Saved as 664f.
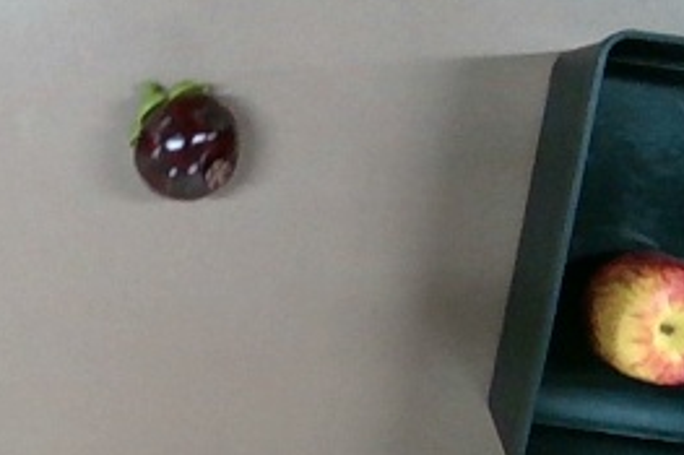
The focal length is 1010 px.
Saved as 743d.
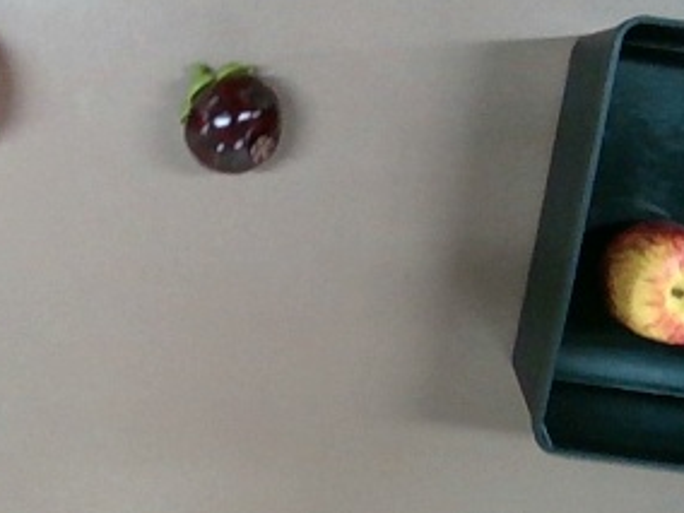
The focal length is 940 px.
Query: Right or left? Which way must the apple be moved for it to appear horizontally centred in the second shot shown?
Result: Left.
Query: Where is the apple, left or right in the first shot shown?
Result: Right.
